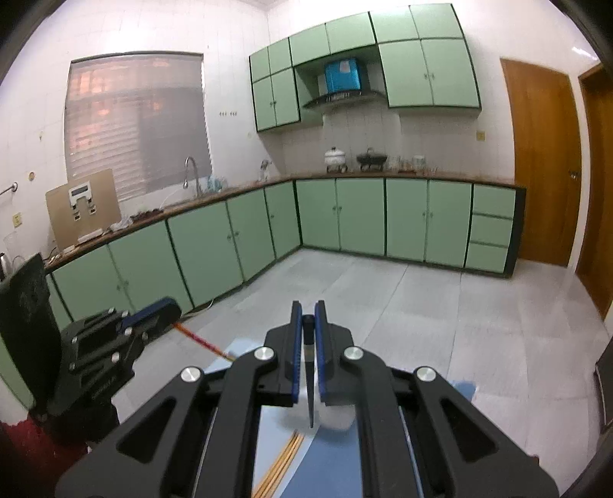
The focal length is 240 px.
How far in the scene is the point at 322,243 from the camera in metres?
2.433

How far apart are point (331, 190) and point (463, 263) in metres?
1.360

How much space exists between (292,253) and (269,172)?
105.0cm

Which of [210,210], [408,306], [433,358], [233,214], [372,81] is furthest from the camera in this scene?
[372,81]

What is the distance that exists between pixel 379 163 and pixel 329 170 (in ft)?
1.745

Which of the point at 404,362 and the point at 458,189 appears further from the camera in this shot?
the point at 458,189

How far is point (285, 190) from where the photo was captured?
2.250 meters

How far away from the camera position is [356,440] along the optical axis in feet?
1.054

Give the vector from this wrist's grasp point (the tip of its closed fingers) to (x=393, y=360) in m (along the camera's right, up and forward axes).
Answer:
(0.439, -0.528, 0.932)

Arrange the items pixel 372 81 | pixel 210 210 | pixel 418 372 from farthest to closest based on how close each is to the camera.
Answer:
pixel 372 81
pixel 210 210
pixel 418 372

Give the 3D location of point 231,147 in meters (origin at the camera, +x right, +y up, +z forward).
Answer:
(-0.821, 1.104, 2.252)

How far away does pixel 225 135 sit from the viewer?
2160mm

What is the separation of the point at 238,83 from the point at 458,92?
2257mm

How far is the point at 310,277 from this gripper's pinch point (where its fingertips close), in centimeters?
186.2

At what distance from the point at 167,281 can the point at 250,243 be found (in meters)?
0.780

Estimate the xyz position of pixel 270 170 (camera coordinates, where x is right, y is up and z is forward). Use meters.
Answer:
(-0.456, 0.987, 2.741)

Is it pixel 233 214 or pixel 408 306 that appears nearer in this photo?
pixel 408 306

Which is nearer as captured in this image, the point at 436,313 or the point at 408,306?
the point at 436,313

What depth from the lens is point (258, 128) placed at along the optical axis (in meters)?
2.438

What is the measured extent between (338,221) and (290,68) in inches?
67.47

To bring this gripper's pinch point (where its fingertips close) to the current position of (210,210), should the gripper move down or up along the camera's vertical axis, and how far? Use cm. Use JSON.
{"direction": "up", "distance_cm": 32.5}

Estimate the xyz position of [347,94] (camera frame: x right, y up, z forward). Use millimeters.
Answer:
(348, 1383, 1725)

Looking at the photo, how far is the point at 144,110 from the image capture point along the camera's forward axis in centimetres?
138.2

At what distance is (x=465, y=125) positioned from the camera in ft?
5.254

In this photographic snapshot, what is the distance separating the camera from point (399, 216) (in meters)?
1.854

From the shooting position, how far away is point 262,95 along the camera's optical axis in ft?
7.279

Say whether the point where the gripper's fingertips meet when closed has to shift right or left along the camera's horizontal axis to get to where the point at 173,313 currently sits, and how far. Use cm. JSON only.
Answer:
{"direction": "left", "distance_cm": 11.2}
